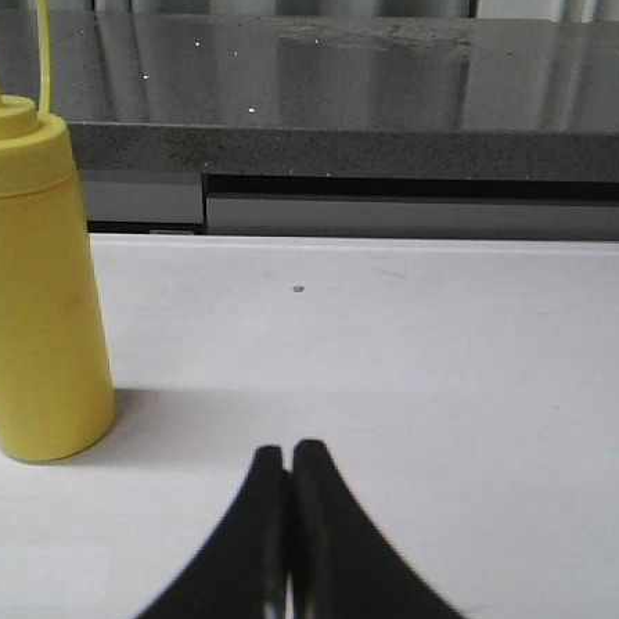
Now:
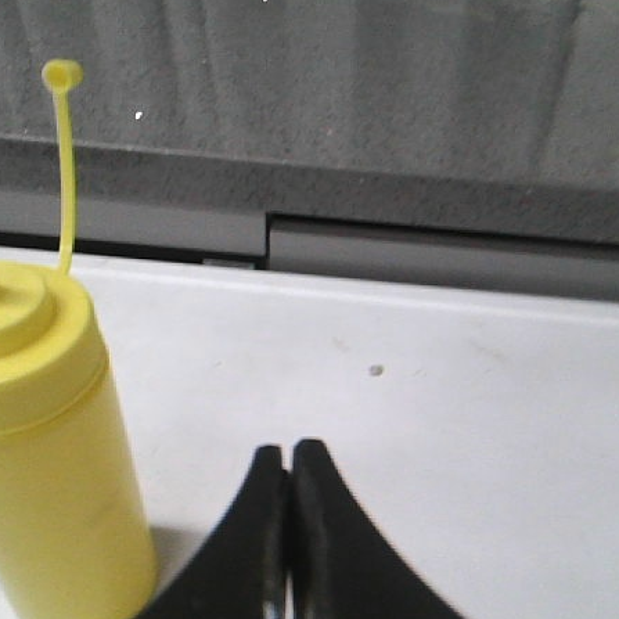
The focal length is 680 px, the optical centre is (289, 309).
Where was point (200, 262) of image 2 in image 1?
[147, 232]
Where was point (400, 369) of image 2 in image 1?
[318, 287]
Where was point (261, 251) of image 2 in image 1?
[199, 219]
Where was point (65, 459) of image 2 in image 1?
[44, 235]
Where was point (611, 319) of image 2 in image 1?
[492, 248]
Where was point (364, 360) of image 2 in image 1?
[288, 283]
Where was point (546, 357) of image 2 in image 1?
[439, 273]
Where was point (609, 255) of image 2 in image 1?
[486, 200]
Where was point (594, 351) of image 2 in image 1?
[478, 267]
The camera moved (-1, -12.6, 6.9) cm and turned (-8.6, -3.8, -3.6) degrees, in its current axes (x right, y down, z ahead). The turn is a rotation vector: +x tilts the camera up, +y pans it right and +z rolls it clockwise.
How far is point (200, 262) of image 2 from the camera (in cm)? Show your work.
Match in image 1: (147, 232)
Lens distortion: small
Corrected for the turn = (147, 232) rotated by (8.6, 3.8, 3.6) degrees = (198, 120)
Disparity in y = 120 - 262 = -142 px
Pixels from centre = 120 - 309 = -189 px
Depth = (focal length * move down - pixels from centre * move ahead) / disparity = (680 * (-12.6) - (-189) * 6.9) / (-142) = (-8568 - (-1304.1)) / (-142) = -7263.9 / (-142) = 51.2 cm
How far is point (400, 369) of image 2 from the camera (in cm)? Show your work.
Match in image 1: (318, 287)
Lens distortion: small
Corrected for the turn = (318, 287) rotated by (8.6, 3.8, 3.6) degrees = (369, 187)
Disparity in y = 187 - 369 = -182 px
Pixels from centre = 187 - 309 = -122 px
Depth = (focal length * move down - pixels from centre * move ahead) / disparity = (680 * (-12.6) - (-122) * 6.9) / (-182) = (-8568 - (-841.8)) / (-182) = -7726.2 / (-182) = 42.5 cm
